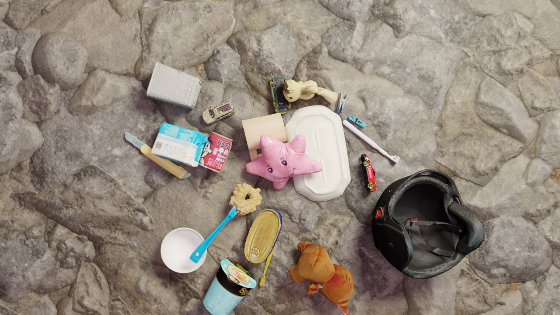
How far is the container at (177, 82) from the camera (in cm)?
104.5
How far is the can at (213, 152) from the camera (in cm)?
106.3
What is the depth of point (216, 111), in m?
1.06
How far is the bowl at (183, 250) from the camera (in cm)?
106.6
